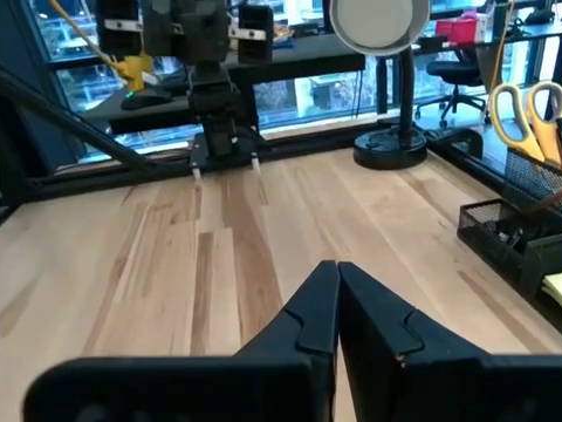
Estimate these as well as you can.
**Question:** how far away is the surface at column 365, row 242 from the camera in this shot
No need to be exact.
**Answer:** It's roughly 44 centimetres from the lens.

**Question:** I'd like the distance from the camera to the surface at column 423, row 47. No need to be exact.
**Answer:** Estimated at 229 centimetres.

**Question:** Distance from camera: which is greater, the surface at column 115, row 24 or the surface at column 24, row 101?
**Answer:** I'd go with the surface at column 24, row 101.

**Question:** Which is the far one, the surface at column 336, row 106 or the surface at column 493, row 144?
**Answer:** The more distant is the surface at column 336, row 106.

**Question:** Please report the distance between the lens and the surface at column 285, row 206. No need to be exact.
**Answer:** About 55 centimetres from the camera.

**Question:** Let me check the distance from the surface at column 336, row 106 to the surface at column 493, row 144. No need to be exact.
**Answer:** Somewhere around 339 centimetres.

